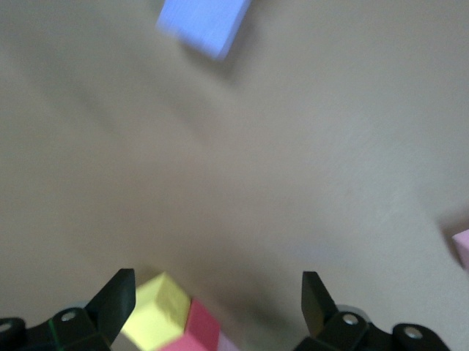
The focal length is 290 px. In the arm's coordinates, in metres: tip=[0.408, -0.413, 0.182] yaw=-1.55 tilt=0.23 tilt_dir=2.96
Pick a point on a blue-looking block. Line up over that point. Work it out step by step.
Blue-looking block: pixel (206, 25)
Going straight down, the gripper lands at: (235, 181)
Offset right in the picture ≈ -0.018 m
Offset up in the picture ≈ 0.159 m
Picture right, in the arm's axes = (cos(yaw), sin(yaw)) = (cos(-1.55), sin(-1.55)) = (0.021, -1.000)
Picture up, in the arm's axes = (-sin(yaw), cos(yaw)) = (1.000, 0.021)
Move = offset right * picture right + offset up * picture up = -0.018 * (0.021, -1.000) + 0.159 * (1.000, 0.021) = (0.159, 0.021) m
Goal = tip + move = (0.408, -0.413) + (0.159, 0.021) = (0.567, -0.392) m
Length of the move = sqrt(0.159^2 + 0.021^2) = 0.160 m
Lined up before the move (within 0.02 m)? 0.160 >= 0.02, so no
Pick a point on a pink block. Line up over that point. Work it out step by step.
Pink block: pixel (201, 336)
Going straight down, the gripper lands at: (235, 181)
Offset right in the picture ≈ -0.047 m
Offset up in the picture ≈ -0.199 m
Picture right, in the arm's axes = (cos(yaw), sin(yaw)) = (cos(-1.55), sin(-1.55)) = (0.021, -1.000)
Picture up, in the arm's axes = (-sin(yaw), cos(yaw)) = (1.000, 0.021)
Move = offset right * picture right + offset up * picture up = -0.047 * (0.021, -1.000) + (-0.199) * (1.000, 0.021) = (-0.200, 0.043) m
Goal = tip + move = (0.408, -0.413) + (-0.200, 0.043) = (0.208, -0.370) m
Length of the move = sqrt((-0.200)^2 + 0.043^2) = 0.205 m
Lined up before the move (within 0.02 m)? 0.205 >= 0.02, so no
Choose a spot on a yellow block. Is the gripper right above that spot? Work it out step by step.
Yellow block: pixel (157, 321)
Going straight down, the gripper lands at: (235, 181)
Offset right in the picture ≈ -0.096 m
Offset up in the picture ≈ -0.163 m
Picture right, in the arm's axes = (cos(yaw), sin(yaw)) = (cos(-1.55), sin(-1.55)) = (0.021, -1.000)
Picture up, in the arm's axes = (-sin(yaw), cos(yaw)) = (1.000, 0.021)
Move = offset right * picture right + offset up * picture up = -0.096 * (0.021, -1.000) + (-0.163) * (1.000, 0.021) = (-0.165, 0.093) m
Goal = tip + move = (0.408, -0.413) + (-0.165, 0.093) = (0.243, -0.320) m
Length of the move = sqrt((-0.165)^2 + 0.093^2) = 0.189 m
Lined up (within 0.02 m)? 0.189 >= 0.02, so no
